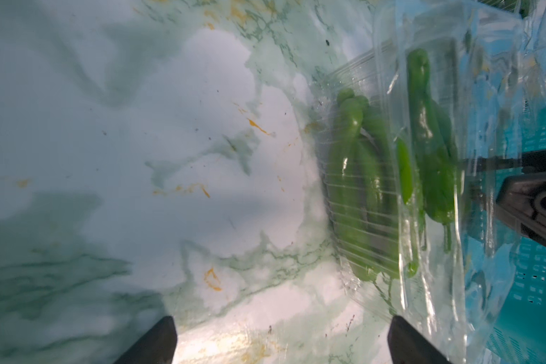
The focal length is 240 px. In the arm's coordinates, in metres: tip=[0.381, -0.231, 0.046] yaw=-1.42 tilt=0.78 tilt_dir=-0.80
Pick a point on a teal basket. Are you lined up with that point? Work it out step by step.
Teal basket: at (537, 337)
Spot straight below the gripper: (237, 299)
Error right in the picture ≈ 0.259 m
Error up in the picture ≈ -0.081 m
Picture right, in the arm's axes = (cos(yaw), sin(yaw)) = (cos(-1.42), sin(-1.42)) = (0.150, -0.989)
Picture up, in the arm's axes = (-sin(yaw), cos(yaw)) = (0.989, 0.150)
Move = error right × picture right + error up × picture up = 0.259 × (0.150, -0.989) + (-0.081) × (0.989, 0.150) = (-0.041, -0.268) m
Target = tip + move = (0.381, -0.231) + (-0.041, -0.268) = (0.340, -0.499) m
Length of the move = √((-0.041)² + (-0.268)²) = 0.271 m
Lined up (within 0.02 m)? 0.271 ≥ 0.02, so no
